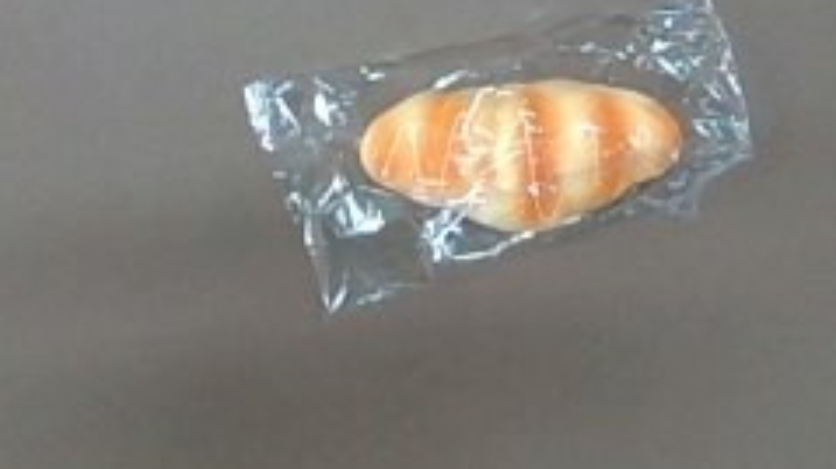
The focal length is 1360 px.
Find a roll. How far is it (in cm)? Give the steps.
Position in the image: (519, 152)
Endpoints: (362, 159), (676, 159)
Span in pixels = 676 - 362 = 314 px
True span ~ 13.2 cm
Distance from the camera = focal length * true span / span in pixels = 1360 * 13.2 / 314 = 57.2 cm
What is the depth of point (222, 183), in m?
0.581
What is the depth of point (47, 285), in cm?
58.7
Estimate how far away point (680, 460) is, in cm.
58.9
